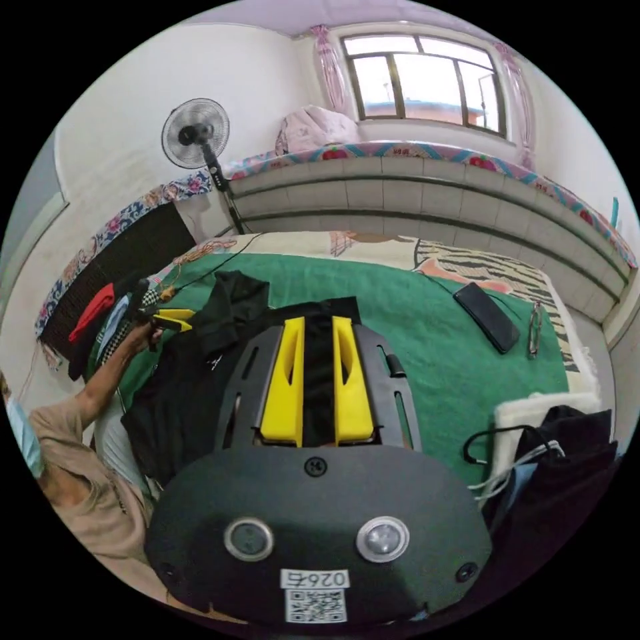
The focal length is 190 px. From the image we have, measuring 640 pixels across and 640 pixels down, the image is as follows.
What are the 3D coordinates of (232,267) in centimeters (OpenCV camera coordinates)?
(-36.5, -23.6, 70.0)

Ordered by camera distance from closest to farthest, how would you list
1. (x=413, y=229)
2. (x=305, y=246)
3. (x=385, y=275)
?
(x=385, y=275) < (x=305, y=246) < (x=413, y=229)

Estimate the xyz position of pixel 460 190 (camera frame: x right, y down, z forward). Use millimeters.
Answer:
(770, -745, 704)

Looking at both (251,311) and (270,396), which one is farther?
(251,311)

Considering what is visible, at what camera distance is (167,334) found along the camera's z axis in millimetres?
513

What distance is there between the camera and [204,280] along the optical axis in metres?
0.713

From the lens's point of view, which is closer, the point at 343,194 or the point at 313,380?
the point at 313,380

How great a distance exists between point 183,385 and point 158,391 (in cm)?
10.0

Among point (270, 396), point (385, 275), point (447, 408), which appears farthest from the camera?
point (385, 275)

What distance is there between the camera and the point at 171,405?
13.94 inches

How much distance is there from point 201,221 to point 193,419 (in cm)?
162.3

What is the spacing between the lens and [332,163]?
0.890 metres

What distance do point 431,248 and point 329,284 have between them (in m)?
0.417

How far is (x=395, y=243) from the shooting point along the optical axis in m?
0.630

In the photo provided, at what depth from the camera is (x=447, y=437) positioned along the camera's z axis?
23.0cm

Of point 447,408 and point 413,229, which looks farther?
point 413,229

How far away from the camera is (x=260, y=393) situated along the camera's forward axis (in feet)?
0.236

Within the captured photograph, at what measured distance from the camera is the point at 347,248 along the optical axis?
25.68 inches

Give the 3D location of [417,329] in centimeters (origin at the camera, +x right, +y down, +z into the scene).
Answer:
(21.2, 1.0, 38.4)

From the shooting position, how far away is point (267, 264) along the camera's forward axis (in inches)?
25.56

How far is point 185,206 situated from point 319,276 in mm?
1401

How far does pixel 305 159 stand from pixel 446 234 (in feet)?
3.278

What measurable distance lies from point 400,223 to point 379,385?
127.4 cm
